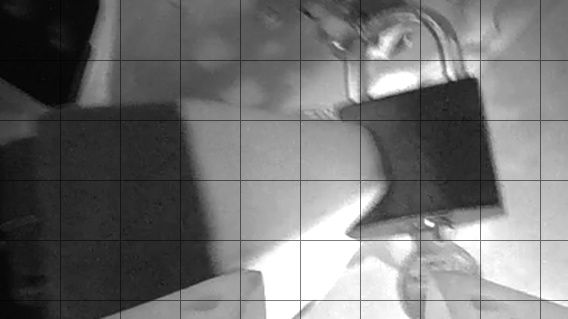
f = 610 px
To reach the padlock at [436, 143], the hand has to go right.
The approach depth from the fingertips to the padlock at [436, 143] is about three centimetres.
